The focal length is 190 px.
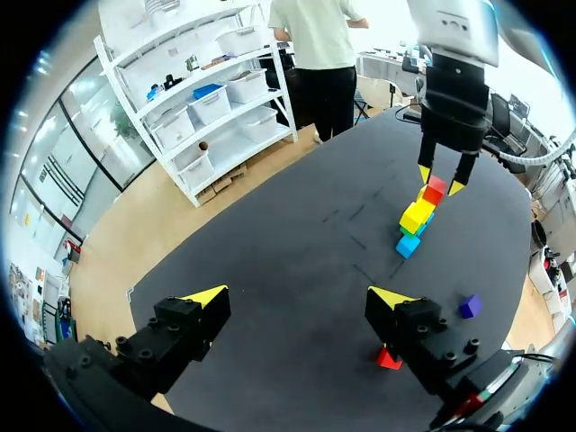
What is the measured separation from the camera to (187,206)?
1513mm

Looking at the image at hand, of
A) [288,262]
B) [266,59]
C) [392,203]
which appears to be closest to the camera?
[288,262]

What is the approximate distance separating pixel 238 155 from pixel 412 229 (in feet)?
5.066

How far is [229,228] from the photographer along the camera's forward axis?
39.2 centimetres

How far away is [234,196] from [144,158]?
2189 millimetres

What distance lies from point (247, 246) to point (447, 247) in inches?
15.67

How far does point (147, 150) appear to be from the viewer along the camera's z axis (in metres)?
2.140

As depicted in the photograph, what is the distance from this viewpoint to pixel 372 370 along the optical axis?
7.99 inches

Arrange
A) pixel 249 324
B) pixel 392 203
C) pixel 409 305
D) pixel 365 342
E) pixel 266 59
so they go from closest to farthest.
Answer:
pixel 409 305
pixel 365 342
pixel 249 324
pixel 392 203
pixel 266 59

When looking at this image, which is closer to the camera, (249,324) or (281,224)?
(249,324)

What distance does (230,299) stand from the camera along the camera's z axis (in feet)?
0.999

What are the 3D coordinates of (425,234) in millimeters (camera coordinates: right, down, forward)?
(250, 28, 308)

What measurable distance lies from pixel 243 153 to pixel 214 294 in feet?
5.257

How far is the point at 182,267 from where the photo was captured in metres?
0.354

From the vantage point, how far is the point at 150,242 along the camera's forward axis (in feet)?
4.463

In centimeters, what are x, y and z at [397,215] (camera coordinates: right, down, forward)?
(20.1, -0.9, 34.2)

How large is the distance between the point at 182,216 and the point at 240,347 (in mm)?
1536

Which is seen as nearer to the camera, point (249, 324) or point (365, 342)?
point (365, 342)

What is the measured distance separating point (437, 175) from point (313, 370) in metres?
0.508

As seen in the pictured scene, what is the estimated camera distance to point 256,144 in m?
1.562

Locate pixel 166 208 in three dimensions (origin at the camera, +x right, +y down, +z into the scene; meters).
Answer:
(-1.304, -0.117, 1.564)

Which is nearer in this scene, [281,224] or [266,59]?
[281,224]

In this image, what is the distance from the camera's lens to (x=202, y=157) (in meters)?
1.247
